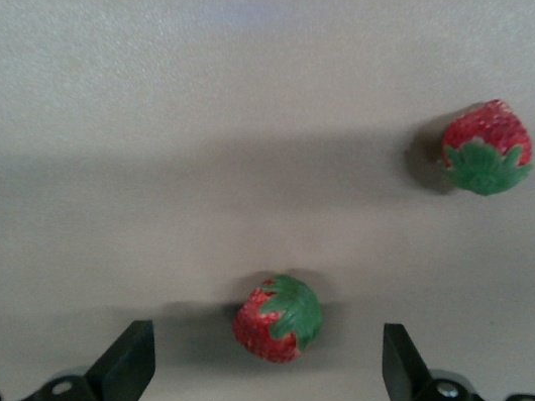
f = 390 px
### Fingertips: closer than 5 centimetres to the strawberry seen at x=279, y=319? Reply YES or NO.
YES

